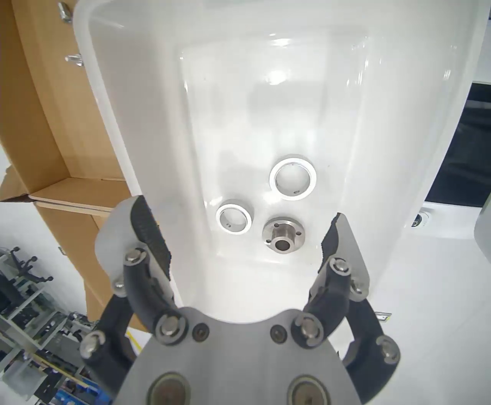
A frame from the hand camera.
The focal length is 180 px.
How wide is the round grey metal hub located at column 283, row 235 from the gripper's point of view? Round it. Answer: approximately 5 cm
